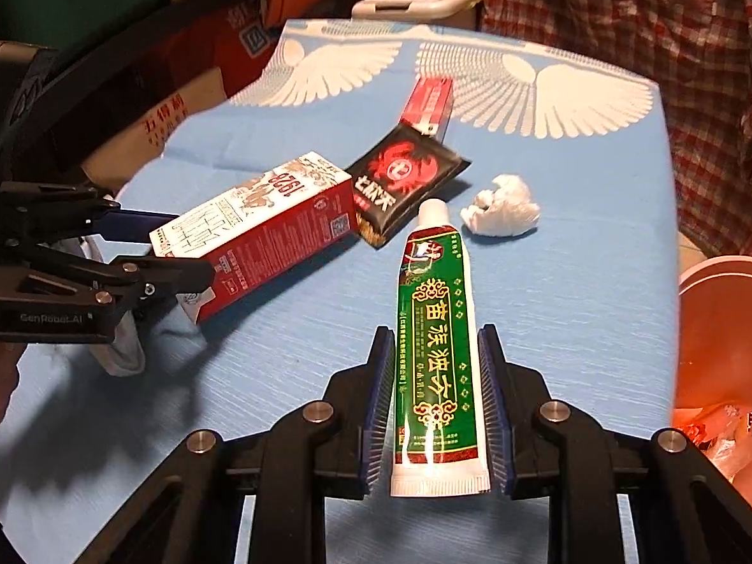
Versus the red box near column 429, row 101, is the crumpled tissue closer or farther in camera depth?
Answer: closer
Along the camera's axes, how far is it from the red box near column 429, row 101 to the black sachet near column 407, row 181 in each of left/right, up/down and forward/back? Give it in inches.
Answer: 1 left, then 3 down, then 2 back
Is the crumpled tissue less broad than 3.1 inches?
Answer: yes
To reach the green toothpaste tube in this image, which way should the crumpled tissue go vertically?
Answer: down
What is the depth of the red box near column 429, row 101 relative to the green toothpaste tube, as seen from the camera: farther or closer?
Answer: farther
